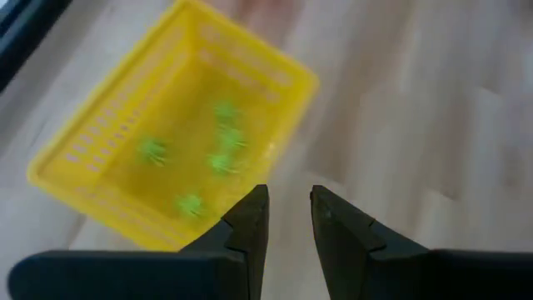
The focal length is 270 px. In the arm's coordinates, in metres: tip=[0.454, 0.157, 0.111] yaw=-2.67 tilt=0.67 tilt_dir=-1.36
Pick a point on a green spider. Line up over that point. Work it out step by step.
Green spider: pixel (152, 147)
Going straight down, the gripper lands at: (254, 215)
Error right in the image ≈ -0.081 m
Error up in the image ≈ 0.050 m
Image right, in the arm's axes = (cos(yaw), sin(yaw)) = (cos(-2.67), sin(-2.67)) = (-0.891, -0.454)
Image up, in the arm's axes = (-sin(yaw), cos(yaw)) = (0.454, -0.891)
Move = error right × image right + error up × image up = -0.081 × (-0.891, -0.454) + 0.050 × (0.454, -0.891) = (0.095, -0.008) m
New position = tip + move = (0.454, 0.157) + (0.095, -0.008) = (0.549, 0.149) m
Distance to move = √(0.095² + (-0.008)²) = 0.095 m
Lined up before moving (within 0.02 m)? 0.095 ≥ 0.02, so no
